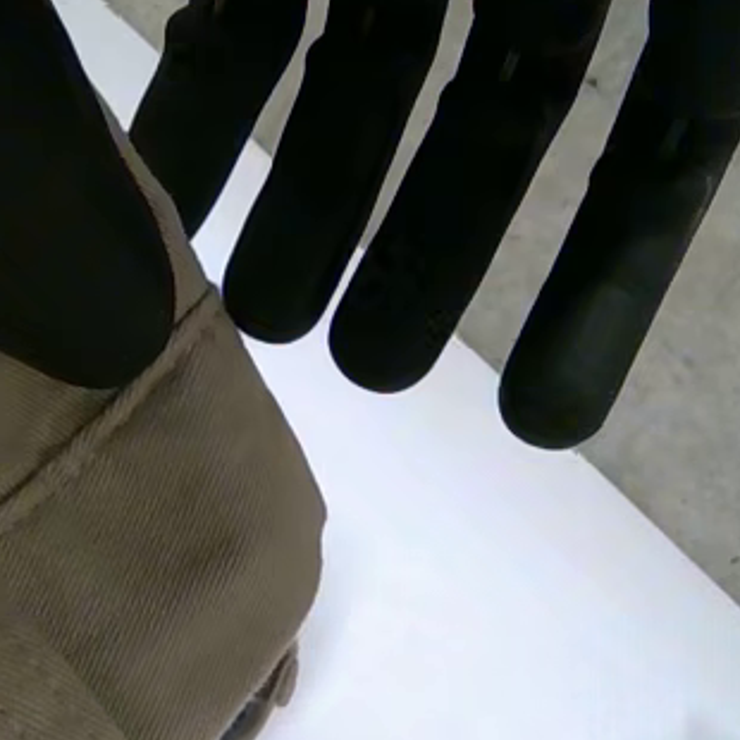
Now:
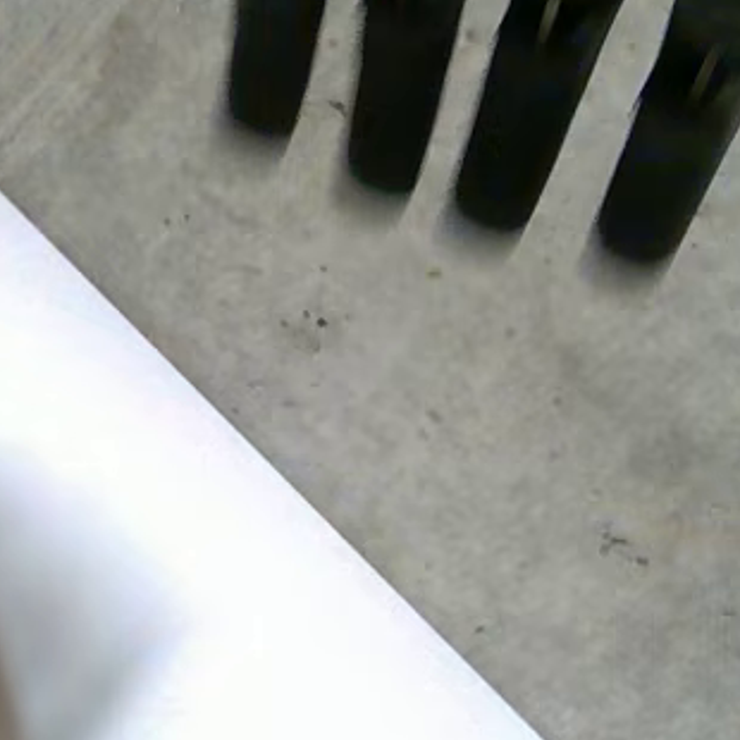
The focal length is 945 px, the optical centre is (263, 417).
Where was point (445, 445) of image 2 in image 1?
[700, 390]
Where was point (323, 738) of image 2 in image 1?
[579, 637]
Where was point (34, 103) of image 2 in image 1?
hidden
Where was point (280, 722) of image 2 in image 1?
[543, 621]
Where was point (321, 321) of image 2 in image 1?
hidden
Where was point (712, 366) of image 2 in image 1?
out of view
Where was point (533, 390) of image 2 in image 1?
out of view
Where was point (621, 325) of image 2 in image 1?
out of view
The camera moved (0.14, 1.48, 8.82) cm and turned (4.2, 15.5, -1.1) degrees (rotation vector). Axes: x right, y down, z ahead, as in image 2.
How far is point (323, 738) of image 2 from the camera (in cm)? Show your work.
Match in image 1: (579, 637)
Lens distortion: small
With the camera's turn undone = (579, 637) rotated by (-4.2, -15.5, 1.1) degrees = (311, 702)
Disparity in y = 702 - 738 = -36 px
Pixels from centre = 702 - 417 = 285 px
Depth = (focal length × move down - pixels from centre × move ahead) / disparity = (945 × 1.48 - 285 × 8.82) / (-36) = (1398.6 - 2513.7) / (-36) = -1115.1 / (-36) = 31.0 cm
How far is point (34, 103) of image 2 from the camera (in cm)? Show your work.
Match in image 1: hidden, so can't triangulate
Estimated depth ≈ 54.0 cm
